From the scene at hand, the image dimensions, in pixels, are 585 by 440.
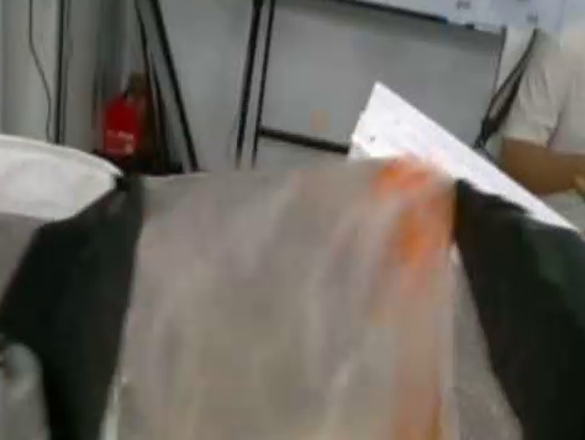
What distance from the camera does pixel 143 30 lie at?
8.558ft

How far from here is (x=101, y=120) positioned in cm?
252.5

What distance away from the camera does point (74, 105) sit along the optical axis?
2.00 m

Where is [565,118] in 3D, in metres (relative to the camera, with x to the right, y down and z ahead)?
(0.767, -0.216, 1.742)

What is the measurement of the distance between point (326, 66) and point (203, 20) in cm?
62.1

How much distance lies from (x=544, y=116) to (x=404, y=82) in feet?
4.28

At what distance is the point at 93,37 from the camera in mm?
2169

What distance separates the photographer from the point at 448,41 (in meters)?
2.97

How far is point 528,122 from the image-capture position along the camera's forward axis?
1739 mm

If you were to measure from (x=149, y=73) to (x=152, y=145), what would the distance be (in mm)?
241

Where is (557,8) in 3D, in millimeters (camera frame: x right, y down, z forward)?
(1180, -712, 2761)

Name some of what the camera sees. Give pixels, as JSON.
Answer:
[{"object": "blurred plastic bag", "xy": [302, 391]}]

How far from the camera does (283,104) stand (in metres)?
3.01

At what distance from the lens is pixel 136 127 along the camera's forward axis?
262.1 centimetres

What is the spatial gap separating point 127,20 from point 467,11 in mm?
1539
